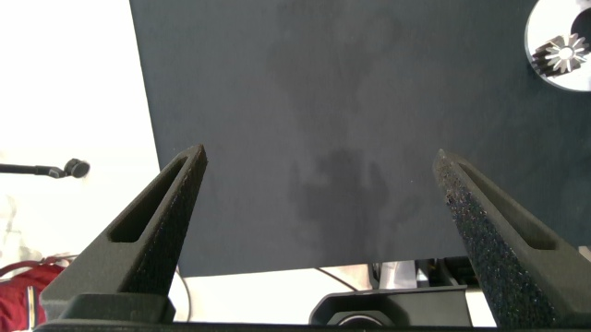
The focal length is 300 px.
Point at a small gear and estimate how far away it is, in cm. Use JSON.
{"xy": [559, 56], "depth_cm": 33.9}
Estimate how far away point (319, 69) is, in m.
0.403
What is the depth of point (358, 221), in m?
0.414
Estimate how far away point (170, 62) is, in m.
0.432
